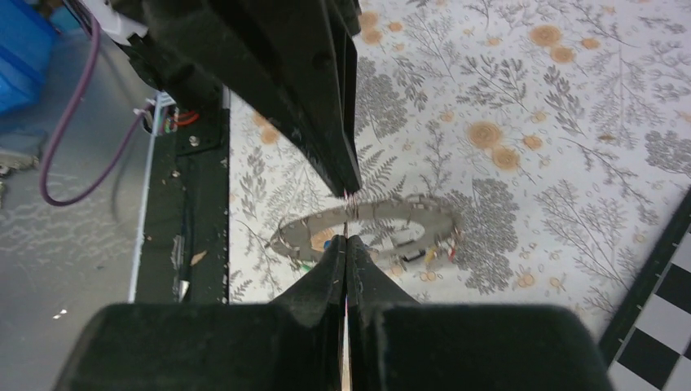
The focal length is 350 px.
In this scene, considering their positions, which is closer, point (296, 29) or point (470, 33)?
point (296, 29)

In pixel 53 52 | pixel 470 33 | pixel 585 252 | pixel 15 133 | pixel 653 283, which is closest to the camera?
pixel 653 283

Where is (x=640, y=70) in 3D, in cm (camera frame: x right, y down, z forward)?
(35.7, -15.8, 42.6)

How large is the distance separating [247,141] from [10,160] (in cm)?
42.6

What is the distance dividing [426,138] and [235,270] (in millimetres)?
286

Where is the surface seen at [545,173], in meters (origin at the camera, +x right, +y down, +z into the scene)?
(0.222, -0.030, 0.396)

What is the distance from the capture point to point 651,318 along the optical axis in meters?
0.302

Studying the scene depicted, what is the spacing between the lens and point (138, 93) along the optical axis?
1.941 feet

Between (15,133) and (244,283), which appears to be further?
(15,133)

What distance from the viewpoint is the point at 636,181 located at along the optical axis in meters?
0.372

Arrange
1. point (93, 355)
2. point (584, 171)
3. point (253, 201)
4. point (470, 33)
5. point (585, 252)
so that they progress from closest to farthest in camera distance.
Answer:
point (93, 355)
point (585, 252)
point (584, 171)
point (253, 201)
point (470, 33)

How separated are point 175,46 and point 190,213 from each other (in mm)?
393

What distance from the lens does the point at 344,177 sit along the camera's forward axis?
18.0cm

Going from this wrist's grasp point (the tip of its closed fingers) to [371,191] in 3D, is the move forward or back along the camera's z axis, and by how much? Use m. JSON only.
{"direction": "forward", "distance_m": 0.281}

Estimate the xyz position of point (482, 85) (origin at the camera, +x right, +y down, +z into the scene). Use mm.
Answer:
(177, -151, 463)

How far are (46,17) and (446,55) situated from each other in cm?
78.6

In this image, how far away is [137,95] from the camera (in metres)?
0.589

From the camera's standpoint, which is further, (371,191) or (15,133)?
(15,133)

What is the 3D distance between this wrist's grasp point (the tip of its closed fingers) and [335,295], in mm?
64

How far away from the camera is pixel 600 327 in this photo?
1.064 feet

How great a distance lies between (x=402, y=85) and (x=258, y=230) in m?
0.275

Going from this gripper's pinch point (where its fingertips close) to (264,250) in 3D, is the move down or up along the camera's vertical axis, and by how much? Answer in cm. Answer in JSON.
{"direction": "down", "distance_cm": 4.3}

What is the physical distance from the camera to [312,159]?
17.0 cm

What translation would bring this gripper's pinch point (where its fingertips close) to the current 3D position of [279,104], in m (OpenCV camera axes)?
(-0.028, -0.057, -0.004)

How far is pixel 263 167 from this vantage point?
47.6 cm

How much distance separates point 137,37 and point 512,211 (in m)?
0.469

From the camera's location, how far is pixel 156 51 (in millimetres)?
423
